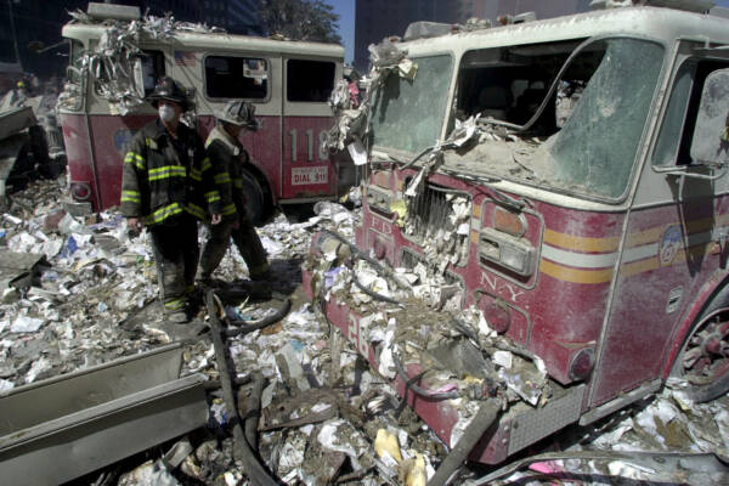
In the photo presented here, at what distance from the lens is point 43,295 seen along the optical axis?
4586mm

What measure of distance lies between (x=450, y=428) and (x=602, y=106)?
1728 mm

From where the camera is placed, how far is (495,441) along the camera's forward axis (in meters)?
2.12

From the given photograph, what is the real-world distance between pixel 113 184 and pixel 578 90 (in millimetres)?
5814

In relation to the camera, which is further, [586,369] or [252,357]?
[252,357]

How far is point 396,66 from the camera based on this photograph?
3.47 metres

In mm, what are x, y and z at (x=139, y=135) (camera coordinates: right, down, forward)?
(-1817, -867, 3623)

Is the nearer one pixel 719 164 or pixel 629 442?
pixel 719 164

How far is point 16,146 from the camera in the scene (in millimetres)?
8539

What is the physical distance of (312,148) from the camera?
689cm

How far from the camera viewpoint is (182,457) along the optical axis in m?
2.61

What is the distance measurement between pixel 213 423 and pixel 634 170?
281 centimetres

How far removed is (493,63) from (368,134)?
46.3 inches

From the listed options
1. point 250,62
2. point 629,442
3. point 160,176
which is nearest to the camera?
point 629,442

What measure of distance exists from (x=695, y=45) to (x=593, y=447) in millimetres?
2347

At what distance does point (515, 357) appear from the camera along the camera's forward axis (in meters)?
2.50

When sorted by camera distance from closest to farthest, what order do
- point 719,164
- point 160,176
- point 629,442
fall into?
point 719,164, point 629,442, point 160,176

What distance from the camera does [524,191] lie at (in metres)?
2.36

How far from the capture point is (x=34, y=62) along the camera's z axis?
27531 mm

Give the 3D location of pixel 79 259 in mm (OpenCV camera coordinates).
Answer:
(-3469, 200, 5473)

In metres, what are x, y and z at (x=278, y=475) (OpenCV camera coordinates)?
(-0.49, 1.33, 2.56)

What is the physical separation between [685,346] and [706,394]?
20.2 inches

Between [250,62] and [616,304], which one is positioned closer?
[616,304]
